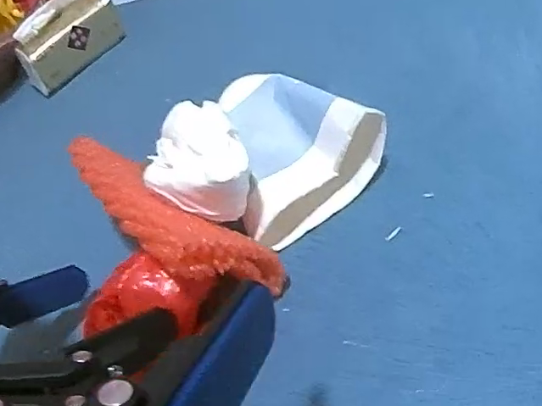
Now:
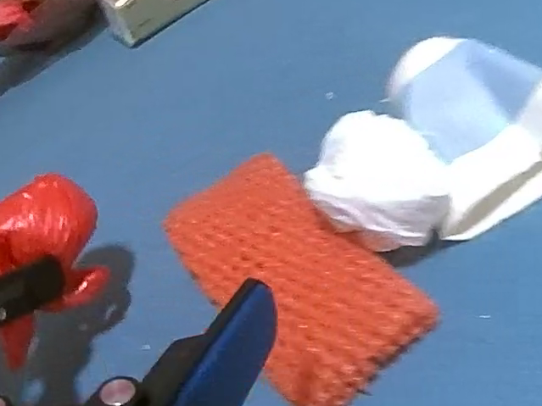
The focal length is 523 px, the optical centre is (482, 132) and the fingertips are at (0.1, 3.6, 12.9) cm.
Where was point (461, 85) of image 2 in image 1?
[271, 114]
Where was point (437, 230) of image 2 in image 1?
[250, 241]
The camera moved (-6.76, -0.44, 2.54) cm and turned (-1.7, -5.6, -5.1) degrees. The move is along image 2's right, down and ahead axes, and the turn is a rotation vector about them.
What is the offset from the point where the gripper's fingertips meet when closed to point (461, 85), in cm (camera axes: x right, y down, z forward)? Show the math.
Match in image 1: (271, 114)
Lens distortion: too large to triangulate
Depth by eye: about 22.2 cm
Right of the camera = (x - centre x) * depth / focal length = (461 - 482) * 22.2 / 523 = -0.9 cm
Down from the camera = (y - centre y) * depth / focal length = (85 - 132) * 22.2 / 523 = -2.0 cm
From the fingertips = (right, down, depth) - fingertips = (-0.9, -2.0, 22.2) - (0.1, 3.6, 12.9) = (-1.0, -5.6, 9.3) cm
Would the fingertips close on that exact spot? no
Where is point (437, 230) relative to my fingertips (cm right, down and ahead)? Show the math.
Match in image 1: (250, 241)
Lens distortion: too large to triangulate
Depth by eye: about 19.7 cm
Right of the camera = (x - centre x) * depth / focal length = (437 - 482) * 19.7 / 523 = -1.7 cm
Down from the camera = (y - centre y) * depth / focal length = (230 - 132) * 19.7 / 523 = 3.7 cm
From the fingertips = (right, down, depth) - fingertips = (-1.7, 3.7, 19.7) - (0.1, 3.6, 12.9) = (-1.8, 0.1, 6.8) cm
Would the fingertips close on that exact spot? no
